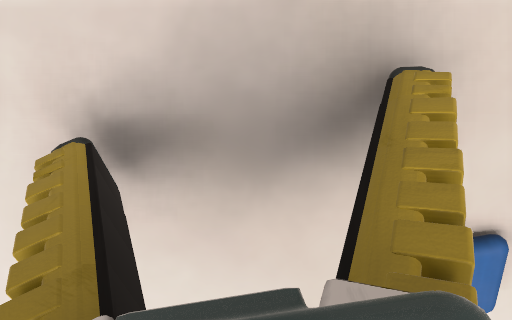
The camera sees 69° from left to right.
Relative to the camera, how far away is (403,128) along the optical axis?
95 millimetres

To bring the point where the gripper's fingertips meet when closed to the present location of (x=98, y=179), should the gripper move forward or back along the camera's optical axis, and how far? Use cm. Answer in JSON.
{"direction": "back", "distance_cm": 2.3}

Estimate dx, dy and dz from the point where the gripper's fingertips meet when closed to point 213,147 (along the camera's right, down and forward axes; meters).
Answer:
(-0.013, 0.003, 0.021)

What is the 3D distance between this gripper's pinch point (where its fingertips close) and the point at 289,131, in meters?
0.026

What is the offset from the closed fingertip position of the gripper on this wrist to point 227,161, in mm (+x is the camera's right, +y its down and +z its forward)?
(-7, 9, 25)

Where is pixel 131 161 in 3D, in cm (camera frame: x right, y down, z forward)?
(-5.5, 0.1, 16.4)

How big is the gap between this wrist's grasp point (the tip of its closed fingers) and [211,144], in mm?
24

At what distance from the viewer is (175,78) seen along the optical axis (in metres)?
0.142

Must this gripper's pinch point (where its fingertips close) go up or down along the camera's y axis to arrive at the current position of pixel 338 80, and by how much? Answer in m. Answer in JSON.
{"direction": "up", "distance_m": 0.022}

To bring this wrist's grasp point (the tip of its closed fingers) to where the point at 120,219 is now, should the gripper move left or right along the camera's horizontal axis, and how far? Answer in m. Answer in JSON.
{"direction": "left", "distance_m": 0.040}

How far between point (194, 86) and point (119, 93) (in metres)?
0.030

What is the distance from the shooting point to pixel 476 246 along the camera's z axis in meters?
0.187

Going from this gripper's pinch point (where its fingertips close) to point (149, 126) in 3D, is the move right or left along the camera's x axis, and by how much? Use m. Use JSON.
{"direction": "left", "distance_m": 0.039}

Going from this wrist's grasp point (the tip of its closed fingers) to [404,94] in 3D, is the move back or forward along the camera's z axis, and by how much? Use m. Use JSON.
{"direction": "back", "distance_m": 0.031}

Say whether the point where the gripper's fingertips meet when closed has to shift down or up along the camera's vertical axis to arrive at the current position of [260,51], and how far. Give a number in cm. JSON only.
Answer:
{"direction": "up", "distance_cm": 3.1}

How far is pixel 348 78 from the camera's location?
144 mm

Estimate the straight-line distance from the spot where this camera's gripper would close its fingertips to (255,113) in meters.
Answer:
0.016

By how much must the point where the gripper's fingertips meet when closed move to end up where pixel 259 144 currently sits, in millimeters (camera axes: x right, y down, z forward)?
(7, 2, 20)

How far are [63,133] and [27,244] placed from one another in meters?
0.076
